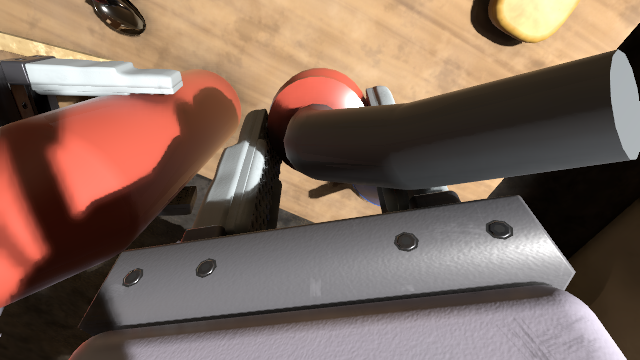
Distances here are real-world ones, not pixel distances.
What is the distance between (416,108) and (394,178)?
0.054ft

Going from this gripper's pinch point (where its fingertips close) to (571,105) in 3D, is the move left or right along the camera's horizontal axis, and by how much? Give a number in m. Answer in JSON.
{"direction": "right", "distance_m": 0.035}

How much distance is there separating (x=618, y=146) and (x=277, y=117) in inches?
4.32

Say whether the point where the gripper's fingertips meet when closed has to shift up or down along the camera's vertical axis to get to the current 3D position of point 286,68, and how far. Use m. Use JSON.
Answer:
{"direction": "up", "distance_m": 0.080}

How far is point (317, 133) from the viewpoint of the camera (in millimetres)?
90

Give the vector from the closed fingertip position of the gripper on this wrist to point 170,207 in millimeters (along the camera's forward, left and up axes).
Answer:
(70, 109, -48)

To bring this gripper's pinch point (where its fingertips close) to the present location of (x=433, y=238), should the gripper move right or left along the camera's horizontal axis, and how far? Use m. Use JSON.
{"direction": "right", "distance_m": 0.022}

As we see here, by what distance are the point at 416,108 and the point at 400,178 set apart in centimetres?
1.6

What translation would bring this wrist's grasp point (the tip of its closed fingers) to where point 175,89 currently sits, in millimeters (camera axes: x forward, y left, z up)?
(39, 91, 29)

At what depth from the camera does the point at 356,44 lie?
0.282 metres

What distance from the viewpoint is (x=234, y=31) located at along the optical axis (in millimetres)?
281

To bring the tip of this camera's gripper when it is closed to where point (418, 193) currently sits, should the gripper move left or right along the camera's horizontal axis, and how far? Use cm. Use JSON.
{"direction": "right", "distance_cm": 2.6}

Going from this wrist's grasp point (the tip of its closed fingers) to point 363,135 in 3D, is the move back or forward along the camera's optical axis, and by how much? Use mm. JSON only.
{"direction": "back", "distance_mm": 76}

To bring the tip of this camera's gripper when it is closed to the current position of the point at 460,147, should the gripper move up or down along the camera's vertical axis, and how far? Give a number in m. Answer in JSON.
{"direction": "down", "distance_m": 0.022}

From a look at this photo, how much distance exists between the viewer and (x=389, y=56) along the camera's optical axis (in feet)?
0.938

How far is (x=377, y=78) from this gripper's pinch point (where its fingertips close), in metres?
0.170

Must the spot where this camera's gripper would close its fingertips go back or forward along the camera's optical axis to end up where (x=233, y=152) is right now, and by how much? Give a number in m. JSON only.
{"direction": "back", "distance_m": 0.032}

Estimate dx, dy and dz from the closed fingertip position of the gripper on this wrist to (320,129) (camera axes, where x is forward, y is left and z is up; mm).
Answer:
(-62, 0, -13)

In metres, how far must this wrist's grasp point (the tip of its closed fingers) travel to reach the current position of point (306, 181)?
0.202

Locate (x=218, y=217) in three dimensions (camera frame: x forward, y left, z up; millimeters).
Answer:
(92, 31, -11)
